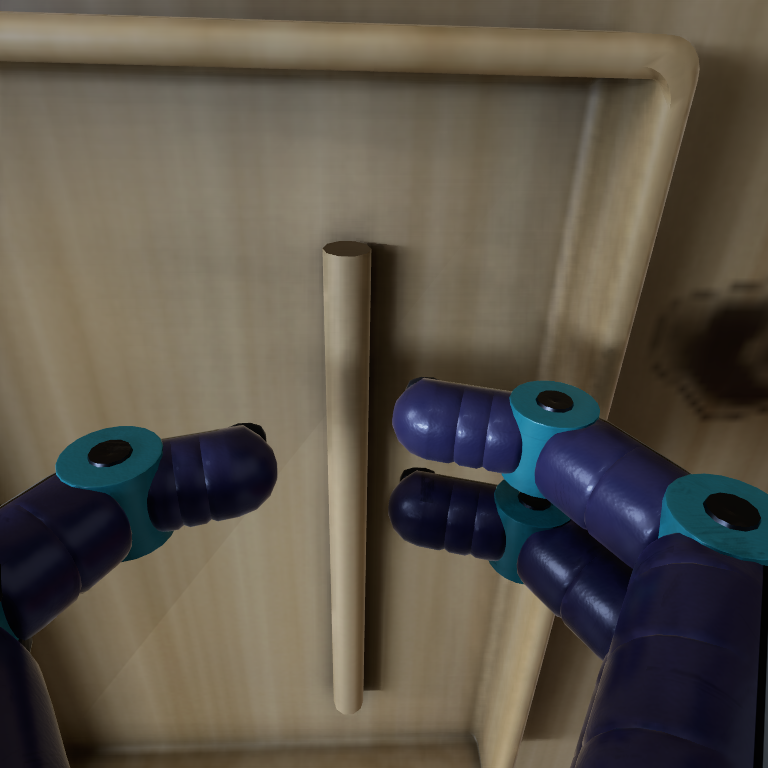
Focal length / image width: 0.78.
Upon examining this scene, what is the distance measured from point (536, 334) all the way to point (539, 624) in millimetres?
78

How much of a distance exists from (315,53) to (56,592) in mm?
83

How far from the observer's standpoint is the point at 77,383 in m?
0.144

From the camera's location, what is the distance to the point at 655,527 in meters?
0.074

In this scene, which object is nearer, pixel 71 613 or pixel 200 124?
pixel 200 124

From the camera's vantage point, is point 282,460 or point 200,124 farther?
point 282,460

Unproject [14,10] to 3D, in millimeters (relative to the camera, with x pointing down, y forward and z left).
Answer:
(-67, 109, 67)

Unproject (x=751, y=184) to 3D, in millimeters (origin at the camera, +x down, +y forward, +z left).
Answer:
(-44, 132, -80)

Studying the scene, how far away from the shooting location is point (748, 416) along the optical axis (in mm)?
166

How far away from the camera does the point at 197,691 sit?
209 mm

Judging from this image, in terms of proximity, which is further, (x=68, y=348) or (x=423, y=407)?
(x=68, y=348)

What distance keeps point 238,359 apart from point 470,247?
5.9 cm

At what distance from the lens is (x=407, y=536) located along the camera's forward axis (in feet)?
0.346

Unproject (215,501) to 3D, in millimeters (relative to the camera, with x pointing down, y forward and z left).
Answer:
(18, 95, 26)

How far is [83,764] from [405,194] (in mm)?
231

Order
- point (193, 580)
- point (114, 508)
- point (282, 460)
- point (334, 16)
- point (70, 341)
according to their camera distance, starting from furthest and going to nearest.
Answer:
1. point (193, 580)
2. point (282, 460)
3. point (70, 341)
4. point (334, 16)
5. point (114, 508)

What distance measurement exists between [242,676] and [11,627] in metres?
0.147

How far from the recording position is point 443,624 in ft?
0.647

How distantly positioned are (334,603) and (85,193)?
4.93 inches

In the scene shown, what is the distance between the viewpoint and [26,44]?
86 mm

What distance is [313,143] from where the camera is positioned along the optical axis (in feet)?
0.390

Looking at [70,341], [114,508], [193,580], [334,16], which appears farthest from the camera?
[193,580]

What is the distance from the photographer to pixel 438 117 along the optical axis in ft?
0.385
